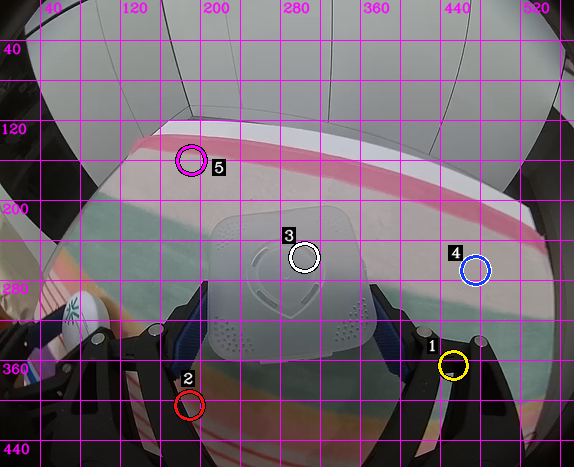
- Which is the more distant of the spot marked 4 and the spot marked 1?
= spot marked 4
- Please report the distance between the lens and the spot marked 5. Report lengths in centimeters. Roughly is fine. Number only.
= 22
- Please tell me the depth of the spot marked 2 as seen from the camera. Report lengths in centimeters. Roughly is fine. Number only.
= 9
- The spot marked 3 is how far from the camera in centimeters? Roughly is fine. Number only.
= 11
